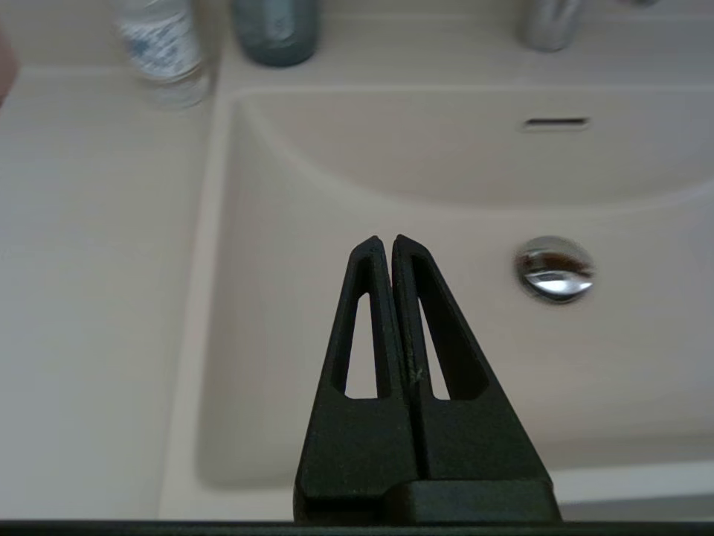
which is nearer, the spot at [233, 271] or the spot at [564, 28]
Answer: The spot at [233, 271].
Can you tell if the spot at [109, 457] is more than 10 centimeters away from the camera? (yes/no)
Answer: Yes.
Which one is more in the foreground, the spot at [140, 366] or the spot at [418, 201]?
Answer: The spot at [140, 366].
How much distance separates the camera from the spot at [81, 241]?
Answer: 39 centimeters.
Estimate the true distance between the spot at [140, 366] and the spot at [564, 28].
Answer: 47 centimeters.
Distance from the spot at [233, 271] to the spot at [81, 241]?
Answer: 16 centimeters.
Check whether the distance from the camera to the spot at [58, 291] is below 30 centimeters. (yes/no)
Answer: No.
